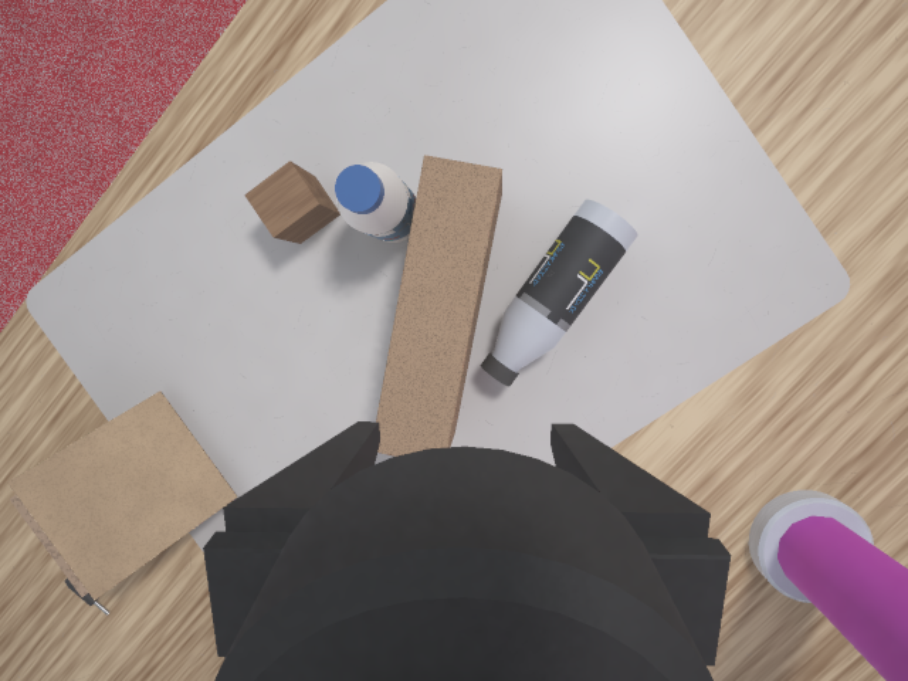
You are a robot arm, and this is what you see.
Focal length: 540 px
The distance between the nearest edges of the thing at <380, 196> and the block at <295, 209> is 0.021 m.
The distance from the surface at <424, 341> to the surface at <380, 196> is 0.102 m.
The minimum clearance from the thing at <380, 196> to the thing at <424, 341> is 0.010 m.
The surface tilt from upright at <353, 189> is 90 degrees.
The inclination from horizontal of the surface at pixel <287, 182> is 0 degrees.
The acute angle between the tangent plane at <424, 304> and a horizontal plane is 0 degrees.
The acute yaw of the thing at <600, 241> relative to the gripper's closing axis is 55 degrees.
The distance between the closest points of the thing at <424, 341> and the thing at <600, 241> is 0.010 m.
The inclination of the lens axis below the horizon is 83 degrees.
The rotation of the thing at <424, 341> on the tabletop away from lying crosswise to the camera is 79 degrees.
